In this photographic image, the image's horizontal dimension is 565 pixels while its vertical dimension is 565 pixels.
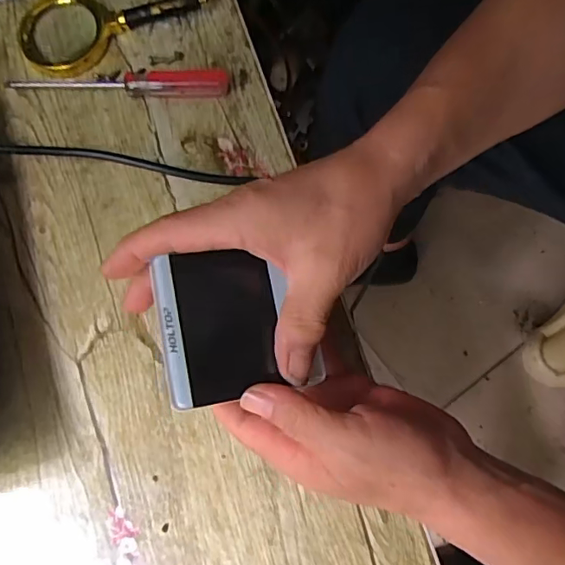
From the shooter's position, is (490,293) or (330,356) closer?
(330,356)

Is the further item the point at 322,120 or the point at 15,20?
the point at 322,120

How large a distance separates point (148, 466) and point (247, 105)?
28.0 cm

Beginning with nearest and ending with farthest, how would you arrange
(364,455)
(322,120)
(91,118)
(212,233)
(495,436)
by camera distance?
(364,455) < (212,233) < (91,118) < (495,436) < (322,120)

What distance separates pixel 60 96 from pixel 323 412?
0.338 meters

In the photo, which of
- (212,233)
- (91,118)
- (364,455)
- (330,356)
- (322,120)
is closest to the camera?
(364,455)

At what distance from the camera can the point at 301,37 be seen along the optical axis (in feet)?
2.759

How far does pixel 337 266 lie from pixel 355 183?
0.045 meters

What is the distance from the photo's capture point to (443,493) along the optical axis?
0.804ft

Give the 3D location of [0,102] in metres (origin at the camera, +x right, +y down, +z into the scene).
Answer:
(-0.223, -0.142, 0.435)

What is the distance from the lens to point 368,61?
882 millimetres

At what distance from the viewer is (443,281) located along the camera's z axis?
84.6 centimetres

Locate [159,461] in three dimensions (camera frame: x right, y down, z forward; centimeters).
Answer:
(-8.2, 12.2, 34.3)

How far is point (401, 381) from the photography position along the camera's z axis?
80.9cm

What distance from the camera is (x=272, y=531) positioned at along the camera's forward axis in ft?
1.064

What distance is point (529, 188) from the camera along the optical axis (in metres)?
0.423

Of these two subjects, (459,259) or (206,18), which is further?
(459,259)

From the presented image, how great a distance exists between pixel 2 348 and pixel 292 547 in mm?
245

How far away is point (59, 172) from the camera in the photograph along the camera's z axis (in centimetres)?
41.0

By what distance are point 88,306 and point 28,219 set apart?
0.283 ft

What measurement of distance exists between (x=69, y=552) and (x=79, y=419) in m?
0.086

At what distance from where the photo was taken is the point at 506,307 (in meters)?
0.837

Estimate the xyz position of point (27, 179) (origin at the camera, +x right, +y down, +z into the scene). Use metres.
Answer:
(-0.194, -0.077, 0.412)
